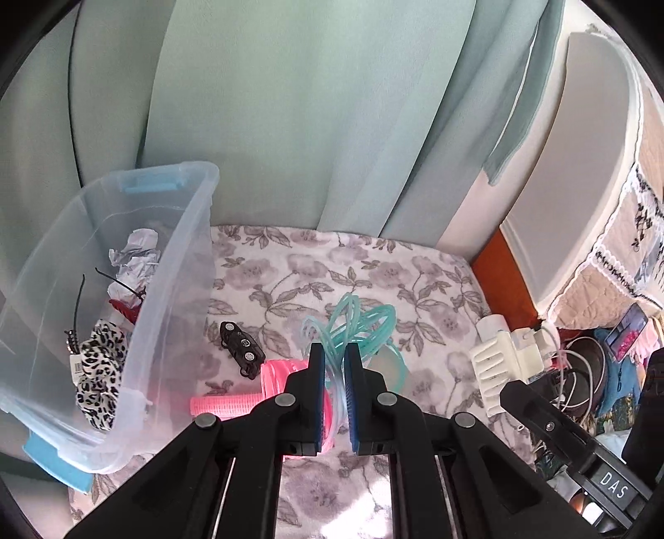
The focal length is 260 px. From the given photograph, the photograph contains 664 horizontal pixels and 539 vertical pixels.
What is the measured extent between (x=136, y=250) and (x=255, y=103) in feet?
0.791

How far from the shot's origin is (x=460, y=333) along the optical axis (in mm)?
348

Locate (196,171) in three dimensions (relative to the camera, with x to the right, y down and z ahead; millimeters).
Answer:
(-151, -127, 236)

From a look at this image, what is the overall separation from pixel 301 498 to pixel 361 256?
35.8 centimetres

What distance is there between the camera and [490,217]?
411 mm

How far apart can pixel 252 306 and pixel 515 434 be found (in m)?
0.422

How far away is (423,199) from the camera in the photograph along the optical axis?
1.188 ft

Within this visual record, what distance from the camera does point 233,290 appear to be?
13.14 inches

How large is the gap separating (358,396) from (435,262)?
41.7 centimetres

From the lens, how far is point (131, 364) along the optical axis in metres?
0.098

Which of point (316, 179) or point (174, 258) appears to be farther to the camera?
point (316, 179)

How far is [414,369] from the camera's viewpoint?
11.80 inches

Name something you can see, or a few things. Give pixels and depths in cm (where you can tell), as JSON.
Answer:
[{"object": "clear plastic bin", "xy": [174, 315]}, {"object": "pink hair roller", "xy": [226, 404], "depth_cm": 21.7}, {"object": "floral blanket", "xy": [332, 270], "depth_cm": 38.7}, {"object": "black toy car", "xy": [242, 348], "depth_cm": 25.4}, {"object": "leopard scrunchie", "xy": [100, 369]}]

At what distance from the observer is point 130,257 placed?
26.2 cm

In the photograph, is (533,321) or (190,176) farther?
(533,321)

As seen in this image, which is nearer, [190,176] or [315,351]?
[315,351]

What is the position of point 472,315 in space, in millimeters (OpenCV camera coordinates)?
(239, 53, 376)

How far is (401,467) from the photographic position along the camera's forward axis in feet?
0.162
